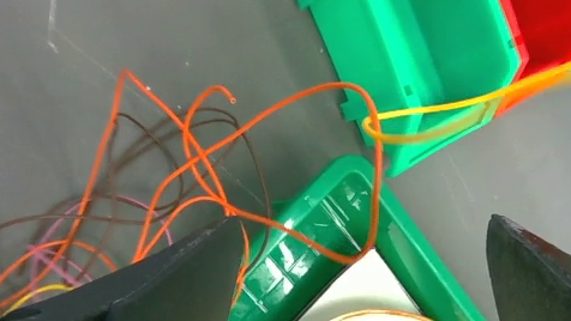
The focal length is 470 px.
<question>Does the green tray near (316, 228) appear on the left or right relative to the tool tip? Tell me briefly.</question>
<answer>Left!</answer>
